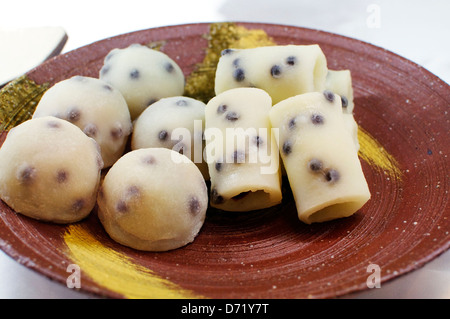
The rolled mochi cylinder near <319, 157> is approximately 3.1 cm in width.
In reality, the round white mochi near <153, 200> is 4.6 cm wide.
